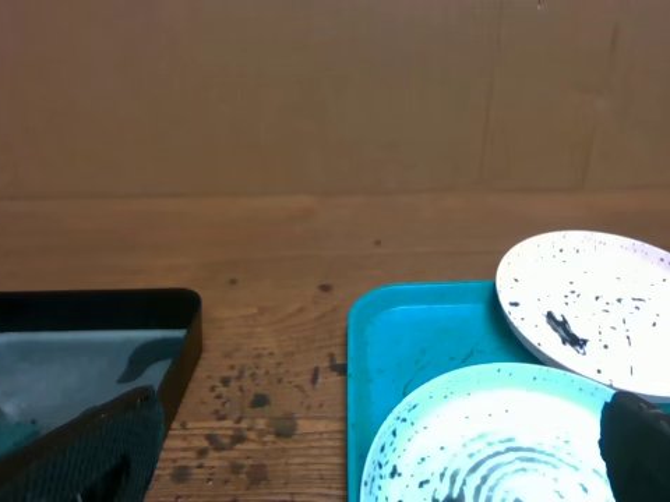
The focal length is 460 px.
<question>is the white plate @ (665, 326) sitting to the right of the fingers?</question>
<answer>yes</answer>
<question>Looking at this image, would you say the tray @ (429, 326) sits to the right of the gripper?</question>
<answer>yes</answer>
